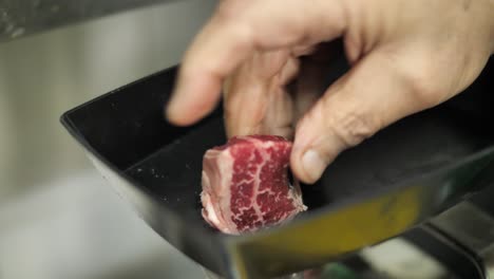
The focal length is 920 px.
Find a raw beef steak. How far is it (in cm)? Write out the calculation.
Location: (249, 184)
Endpoints: (207, 221), (290, 148)
Span in pixels = √((290 - 207)² + (221 - 148)²) = 111 px
Actual span ≈ 4.4 cm
Distance from the camera = focal length · actual span / span in pixels = 920 · 4.4 / 111 = 36.5 cm
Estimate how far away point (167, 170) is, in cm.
41.0
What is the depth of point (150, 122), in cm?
41.9
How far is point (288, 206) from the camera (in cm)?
37.6
